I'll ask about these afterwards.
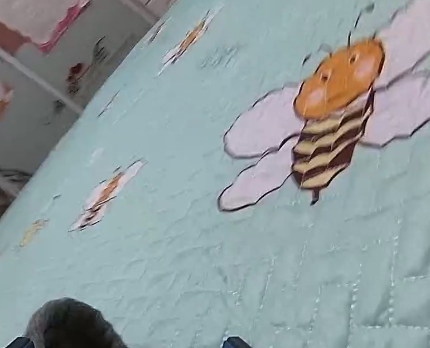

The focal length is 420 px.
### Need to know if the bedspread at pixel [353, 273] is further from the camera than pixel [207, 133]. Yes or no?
No.

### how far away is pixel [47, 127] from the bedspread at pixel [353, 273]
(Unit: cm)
About 245.6 cm.

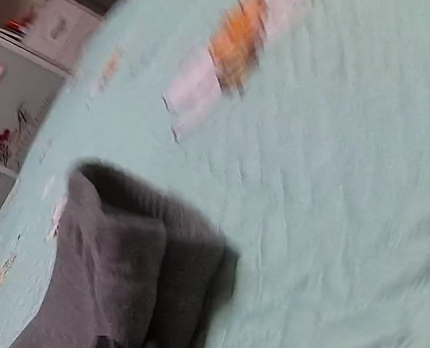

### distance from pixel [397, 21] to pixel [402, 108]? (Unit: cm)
About 5.1 cm.

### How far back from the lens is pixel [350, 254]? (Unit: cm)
About 13.6 cm.

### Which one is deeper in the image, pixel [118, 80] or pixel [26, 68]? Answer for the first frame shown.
Pixel [26, 68].

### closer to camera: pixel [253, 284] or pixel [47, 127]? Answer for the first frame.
Pixel [253, 284].

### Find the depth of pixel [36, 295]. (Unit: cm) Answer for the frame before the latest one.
About 44.4 cm.

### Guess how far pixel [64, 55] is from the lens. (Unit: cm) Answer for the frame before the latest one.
About 222.0 cm.

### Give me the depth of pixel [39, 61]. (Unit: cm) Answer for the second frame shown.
About 222.0 cm.

